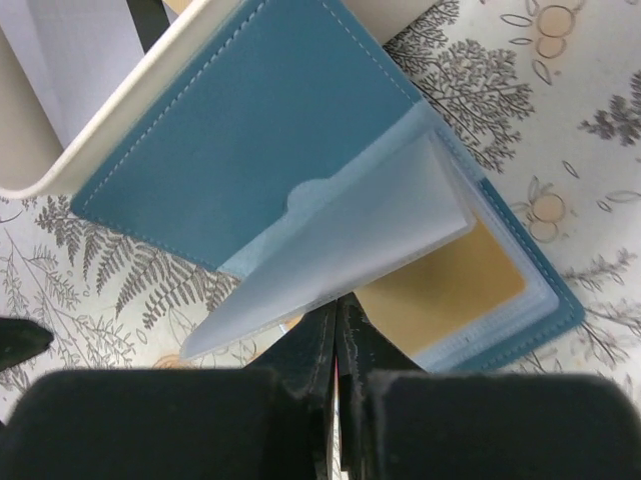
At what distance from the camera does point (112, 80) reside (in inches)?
6.49

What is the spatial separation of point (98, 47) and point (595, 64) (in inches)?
6.84

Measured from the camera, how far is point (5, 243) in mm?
280

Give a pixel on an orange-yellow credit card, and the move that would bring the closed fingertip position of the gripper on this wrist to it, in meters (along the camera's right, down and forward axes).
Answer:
[441,286], offset (0.034, -0.005, -0.008)

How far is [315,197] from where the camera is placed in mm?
150

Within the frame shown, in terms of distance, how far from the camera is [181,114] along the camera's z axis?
0.120 m

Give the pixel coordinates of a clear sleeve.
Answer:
(353,240)

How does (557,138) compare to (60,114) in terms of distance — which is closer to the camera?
(557,138)

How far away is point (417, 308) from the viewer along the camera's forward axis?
0.145m

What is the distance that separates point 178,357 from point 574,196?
191 millimetres

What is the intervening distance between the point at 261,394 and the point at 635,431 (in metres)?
0.027

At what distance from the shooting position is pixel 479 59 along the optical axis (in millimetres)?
146

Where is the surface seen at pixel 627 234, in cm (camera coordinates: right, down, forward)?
(9.7, -0.2, 13.1)

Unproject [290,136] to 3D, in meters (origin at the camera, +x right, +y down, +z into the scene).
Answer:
(-0.009, -0.031, 0.130)

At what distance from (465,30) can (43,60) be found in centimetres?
15.5

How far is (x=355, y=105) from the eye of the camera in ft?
0.412

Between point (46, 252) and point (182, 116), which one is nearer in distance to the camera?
point (182, 116)

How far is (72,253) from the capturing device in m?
0.251

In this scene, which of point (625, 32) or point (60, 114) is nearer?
point (625, 32)
